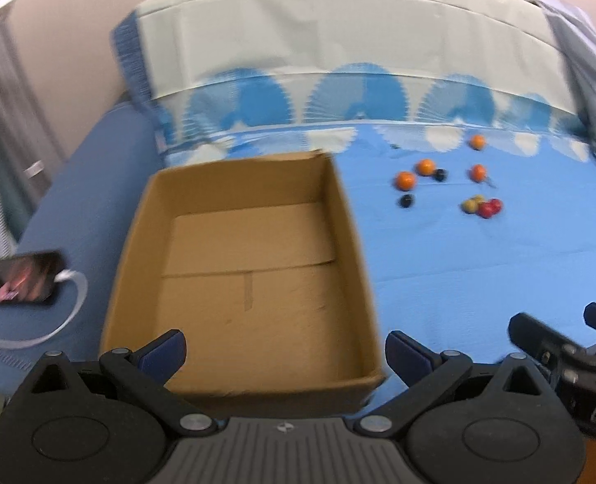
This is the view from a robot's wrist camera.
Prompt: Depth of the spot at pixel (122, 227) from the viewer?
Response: 421 mm

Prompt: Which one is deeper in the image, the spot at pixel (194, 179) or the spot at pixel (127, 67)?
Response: the spot at pixel (127, 67)

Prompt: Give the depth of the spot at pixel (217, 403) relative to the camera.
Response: 250 mm

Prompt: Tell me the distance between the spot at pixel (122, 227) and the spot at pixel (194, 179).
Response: 139 mm

